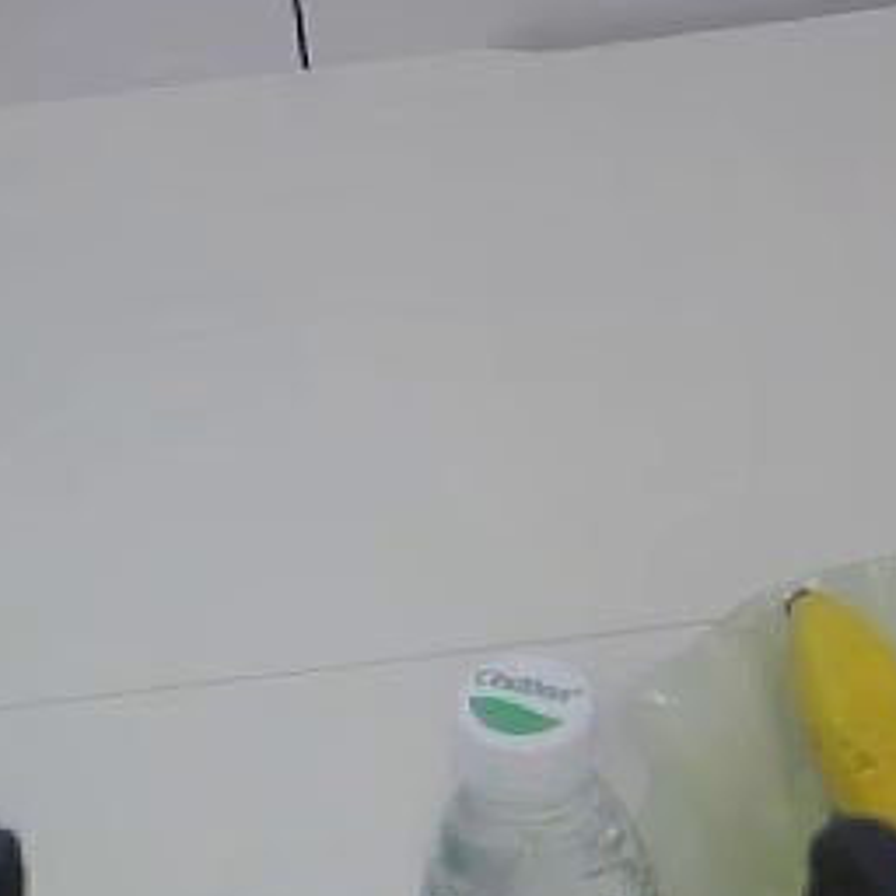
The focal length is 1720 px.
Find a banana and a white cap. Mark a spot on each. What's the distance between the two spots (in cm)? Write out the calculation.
Banana: at (890, 768), depth ≈ 52.0 cm
White cap: at (526, 705), depth ≈ 36.0 cm
Gap across the image ≈ 12.9 cm
Depth gap = 52.0 − 36.0 = 16.0 cm
Total distance = √(gap across the image² + depth gap²) = √(12.9² + 16.0²) = 20.6 cm
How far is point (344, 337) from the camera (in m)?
0.823
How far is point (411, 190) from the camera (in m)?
0.934
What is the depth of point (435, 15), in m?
1.065
